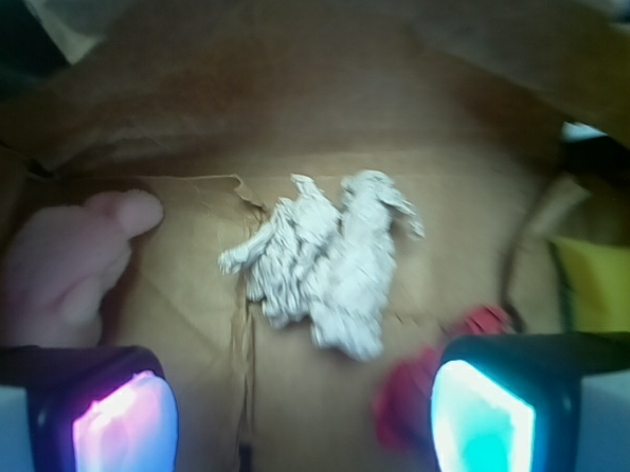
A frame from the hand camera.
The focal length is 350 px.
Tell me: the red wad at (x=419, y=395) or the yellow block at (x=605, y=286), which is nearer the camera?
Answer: red wad
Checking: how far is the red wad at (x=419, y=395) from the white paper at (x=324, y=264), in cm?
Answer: 4.9
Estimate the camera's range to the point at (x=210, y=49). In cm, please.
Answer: 11.5
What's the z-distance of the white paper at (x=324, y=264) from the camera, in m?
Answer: 0.113
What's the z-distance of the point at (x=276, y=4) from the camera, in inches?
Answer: 4.2
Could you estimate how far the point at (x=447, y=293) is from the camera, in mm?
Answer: 149
